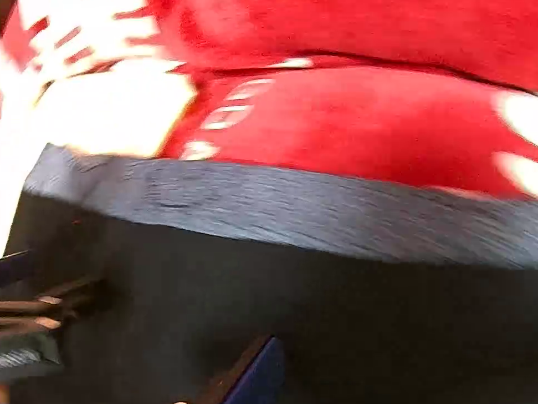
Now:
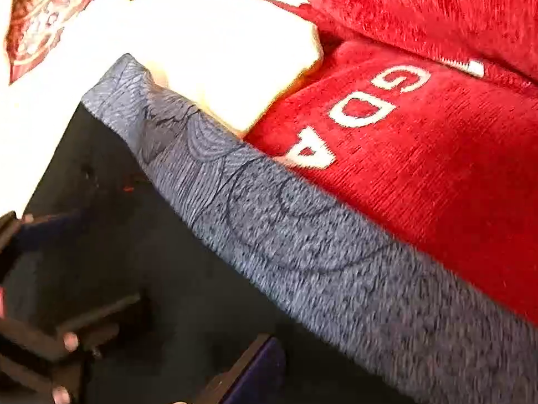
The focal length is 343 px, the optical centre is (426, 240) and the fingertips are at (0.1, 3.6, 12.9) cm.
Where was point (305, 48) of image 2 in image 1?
[183, 91]
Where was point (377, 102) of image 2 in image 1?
[239, 108]
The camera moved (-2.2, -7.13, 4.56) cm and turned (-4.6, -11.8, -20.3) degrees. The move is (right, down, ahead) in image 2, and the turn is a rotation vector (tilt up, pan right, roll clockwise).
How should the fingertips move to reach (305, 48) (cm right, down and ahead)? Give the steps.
Same point in image 1: (183, 91)
Lens distortion: too large to triangulate
Estimated depth ≈ 17.5 cm
Right of the camera ≈ -7.3 cm
Down from the camera ≈ -11.6 cm
Offset = (right, down, depth) - fingertips = (-7.3, -11.6, 17.5) - (0.1, 3.6, 12.9) = (-7.4, -15.2, 4.6) cm
Would closing now pinch that exact spot? no
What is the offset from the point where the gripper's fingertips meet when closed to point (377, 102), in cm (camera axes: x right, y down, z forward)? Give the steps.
Same point in image 1: (239, 108)
Lens distortion: too large to triangulate
Estimated depth ≈ 16.6 cm
Right of the camera ≈ -2.6 cm
Down from the camera ≈ -7.1 cm
Offset = (right, down, depth) - fingertips = (-2.6, -7.1, 16.6) - (0.1, 3.6, 12.9) = (-2.7, -10.7, 3.7) cm
Would closing now pinch that exact spot? no
